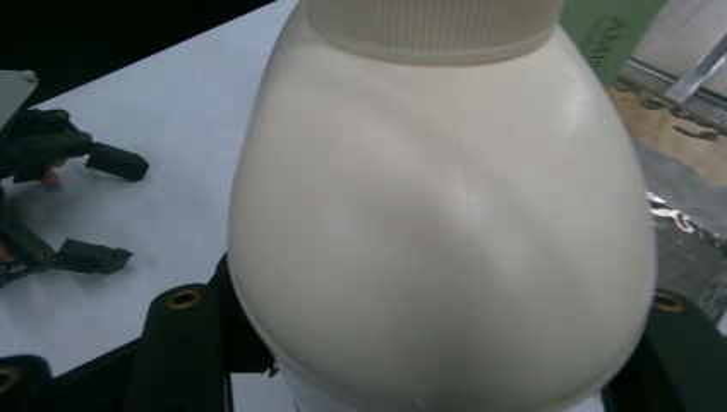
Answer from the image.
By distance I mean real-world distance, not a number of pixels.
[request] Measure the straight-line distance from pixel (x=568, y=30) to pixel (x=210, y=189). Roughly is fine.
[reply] 0.27 meters
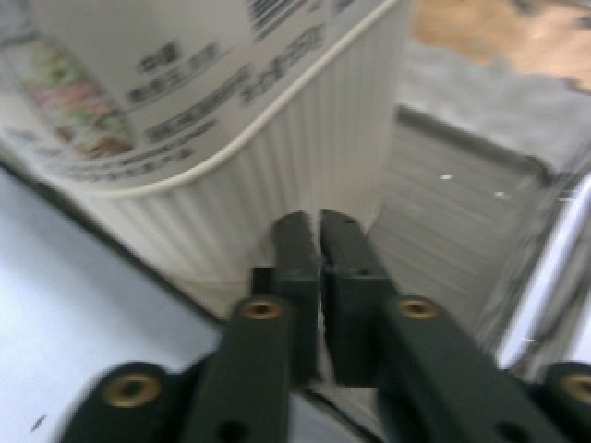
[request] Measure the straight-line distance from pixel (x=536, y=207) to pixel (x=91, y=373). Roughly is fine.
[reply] 0.21 meters
